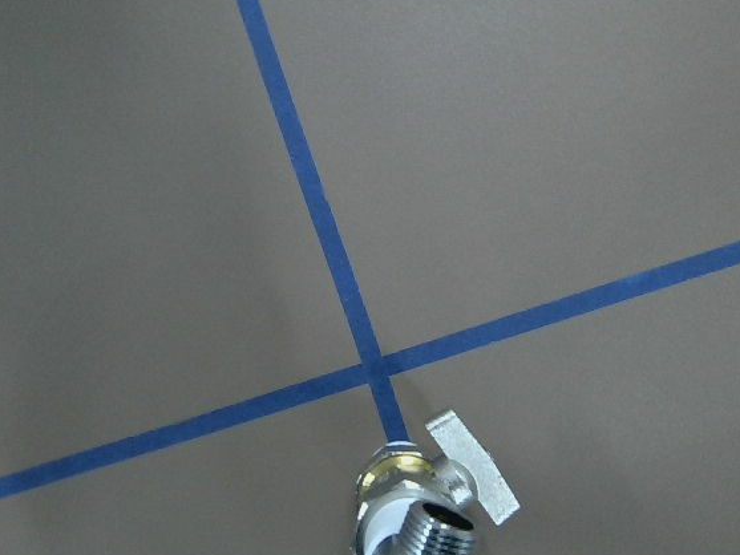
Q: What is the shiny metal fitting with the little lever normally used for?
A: Turning water flow on or off
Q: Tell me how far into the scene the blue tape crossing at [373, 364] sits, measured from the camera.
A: 285 mm
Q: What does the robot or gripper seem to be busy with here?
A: Handling or positioning a metal valve
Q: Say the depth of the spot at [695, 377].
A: 281 mm
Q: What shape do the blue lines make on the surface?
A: They form a cross.
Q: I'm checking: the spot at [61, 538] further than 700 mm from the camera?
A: No
